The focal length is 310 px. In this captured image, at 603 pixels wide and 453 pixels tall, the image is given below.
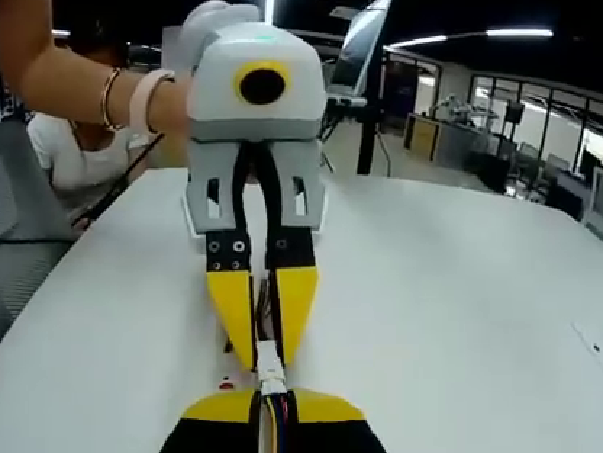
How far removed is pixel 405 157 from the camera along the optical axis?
4.387m

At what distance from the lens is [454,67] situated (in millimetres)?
4930

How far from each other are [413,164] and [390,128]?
5.288 ft

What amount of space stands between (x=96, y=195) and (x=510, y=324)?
904mm

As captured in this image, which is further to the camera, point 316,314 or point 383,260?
point 383,260

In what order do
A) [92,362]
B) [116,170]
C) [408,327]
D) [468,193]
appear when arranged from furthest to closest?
1. [116,170]
2. [468,193]
3. [408,327]
4. [92,362]

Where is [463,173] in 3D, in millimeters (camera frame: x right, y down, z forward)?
(2475, -848, 4183)

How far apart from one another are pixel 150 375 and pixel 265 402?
98mm

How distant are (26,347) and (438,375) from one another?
1.024 feet

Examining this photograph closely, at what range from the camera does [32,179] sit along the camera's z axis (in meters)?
0.246

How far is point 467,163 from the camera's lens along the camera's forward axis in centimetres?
417.4

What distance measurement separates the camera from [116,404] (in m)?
0.135

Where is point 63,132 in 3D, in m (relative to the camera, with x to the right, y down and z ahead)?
(-0.579, -0.255, 0.568)

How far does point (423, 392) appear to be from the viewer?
175 mm

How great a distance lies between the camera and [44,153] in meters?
0.551

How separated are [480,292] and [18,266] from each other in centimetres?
49.7

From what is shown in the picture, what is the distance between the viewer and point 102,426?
0.391ft

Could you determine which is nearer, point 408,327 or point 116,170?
point 408,327

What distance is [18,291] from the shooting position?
0.680 ft

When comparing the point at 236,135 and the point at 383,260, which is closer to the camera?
the point at 236,135

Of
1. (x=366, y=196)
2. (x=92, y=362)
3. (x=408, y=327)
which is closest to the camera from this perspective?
(x=92, y=362)

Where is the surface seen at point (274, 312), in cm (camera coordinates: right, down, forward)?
(-1.3, 4.3, 14.7)

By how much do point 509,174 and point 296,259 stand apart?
16.156 feet
